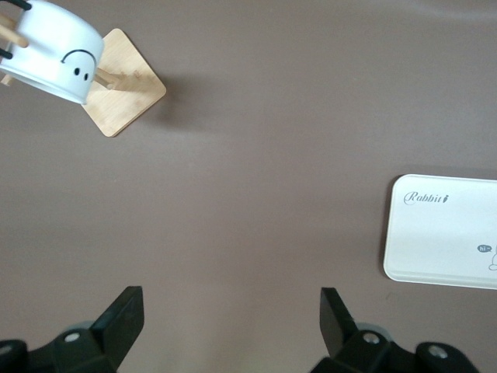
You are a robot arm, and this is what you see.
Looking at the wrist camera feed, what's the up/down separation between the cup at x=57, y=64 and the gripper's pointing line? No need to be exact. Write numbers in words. Up eighteen centimetres.
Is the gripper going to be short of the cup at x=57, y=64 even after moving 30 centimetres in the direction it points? Nope.
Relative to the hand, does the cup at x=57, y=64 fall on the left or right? Left.
